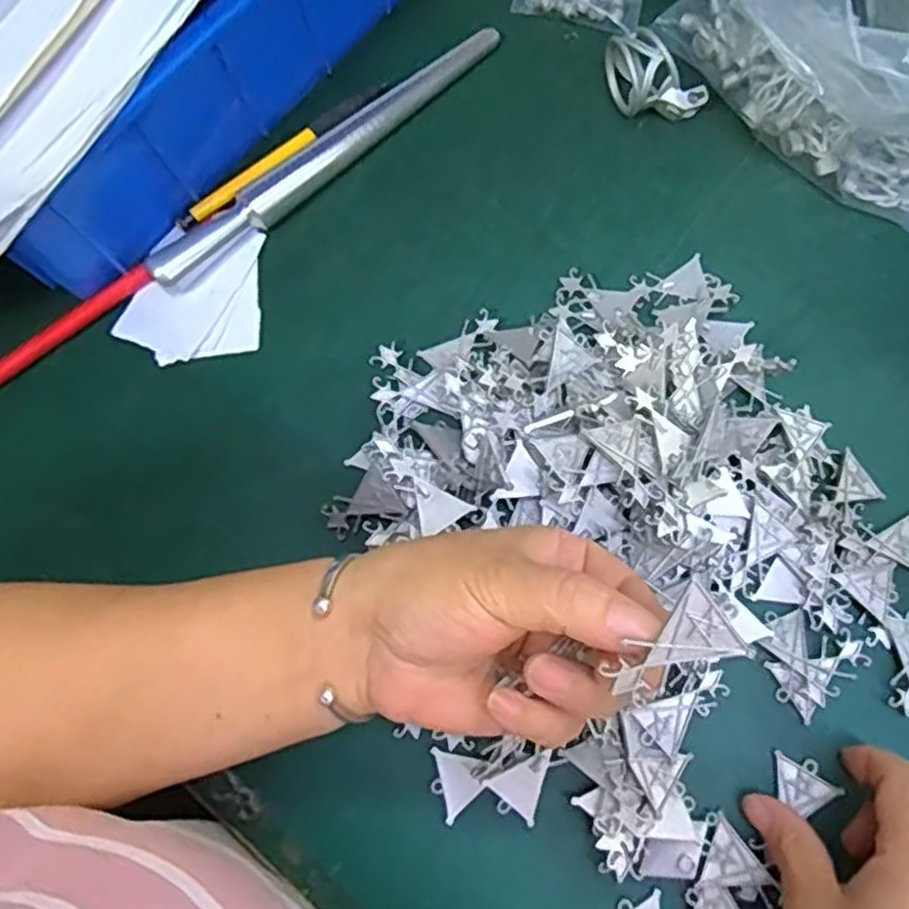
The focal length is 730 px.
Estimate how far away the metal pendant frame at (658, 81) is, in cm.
40.6
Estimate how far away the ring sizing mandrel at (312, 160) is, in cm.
40.4
